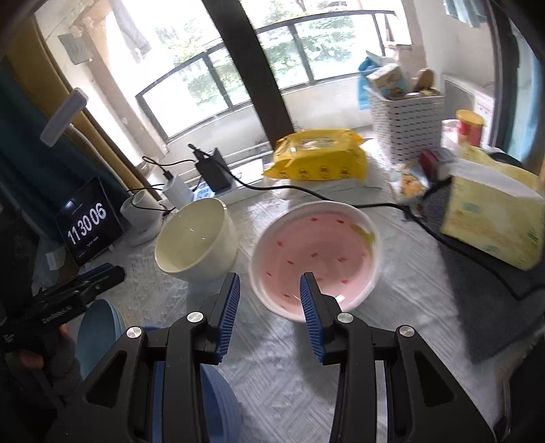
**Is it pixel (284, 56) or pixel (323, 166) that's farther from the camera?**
It's pixel (284, 56).

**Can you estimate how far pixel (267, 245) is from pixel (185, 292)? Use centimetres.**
They're about 15.6 cm apart.

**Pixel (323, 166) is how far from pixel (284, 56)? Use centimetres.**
It comes to 166.6 cm.

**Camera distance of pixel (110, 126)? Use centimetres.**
Pixel (110, 126) sits about 133.6 cm away.

